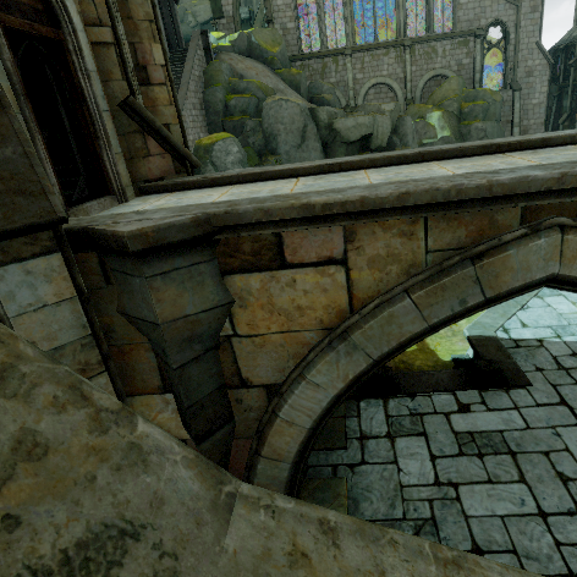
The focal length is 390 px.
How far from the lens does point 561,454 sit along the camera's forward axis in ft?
21.4

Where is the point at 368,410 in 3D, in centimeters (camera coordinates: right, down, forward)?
(174, 258, 834)

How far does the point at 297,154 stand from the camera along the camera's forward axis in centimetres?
2136

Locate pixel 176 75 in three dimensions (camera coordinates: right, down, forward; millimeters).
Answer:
(-7040, -13654, 25079)

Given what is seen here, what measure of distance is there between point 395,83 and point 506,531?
34.5 m

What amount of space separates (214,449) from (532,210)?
525 centimetres

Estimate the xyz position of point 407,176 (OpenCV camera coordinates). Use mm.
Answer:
(1962, -1834, 6194)

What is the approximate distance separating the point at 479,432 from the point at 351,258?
16.2 ft

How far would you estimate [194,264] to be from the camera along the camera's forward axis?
479 centimetres

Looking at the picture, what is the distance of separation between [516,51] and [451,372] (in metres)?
34.0

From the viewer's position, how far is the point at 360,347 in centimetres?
504

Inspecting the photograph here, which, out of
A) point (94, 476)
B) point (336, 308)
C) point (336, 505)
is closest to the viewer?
point (94, 476)

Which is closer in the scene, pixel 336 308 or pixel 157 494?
pixel 157 494

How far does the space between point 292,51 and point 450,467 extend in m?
34.8

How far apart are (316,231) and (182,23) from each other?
58.8 meters

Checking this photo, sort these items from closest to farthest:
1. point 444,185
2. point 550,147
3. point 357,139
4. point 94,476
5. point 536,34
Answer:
point 94,476 → point 444,185 → point 550,147 → point 357,139 → point 536,34

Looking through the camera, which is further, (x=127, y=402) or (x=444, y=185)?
(x=127, y=402)

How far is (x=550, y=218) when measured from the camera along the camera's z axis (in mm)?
4165

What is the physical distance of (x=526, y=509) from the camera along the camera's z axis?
229 inches

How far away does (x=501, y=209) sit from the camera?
167 inches

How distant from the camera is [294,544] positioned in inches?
40.7

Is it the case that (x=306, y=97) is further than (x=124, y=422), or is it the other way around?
(x=306, y=97)

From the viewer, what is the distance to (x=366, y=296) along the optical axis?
4.88 meters
